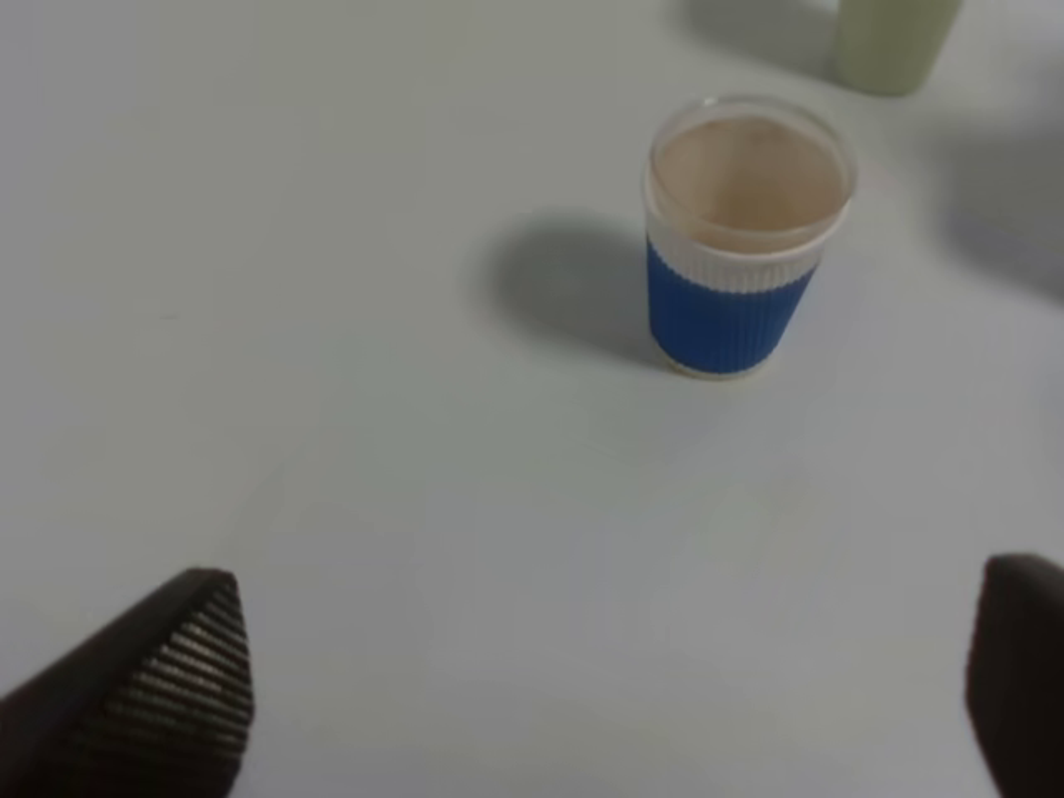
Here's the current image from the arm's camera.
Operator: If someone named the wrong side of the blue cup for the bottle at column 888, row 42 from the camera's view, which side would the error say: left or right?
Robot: left
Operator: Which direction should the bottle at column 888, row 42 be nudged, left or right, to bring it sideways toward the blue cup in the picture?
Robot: left
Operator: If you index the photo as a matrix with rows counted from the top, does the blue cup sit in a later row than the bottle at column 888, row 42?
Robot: yes
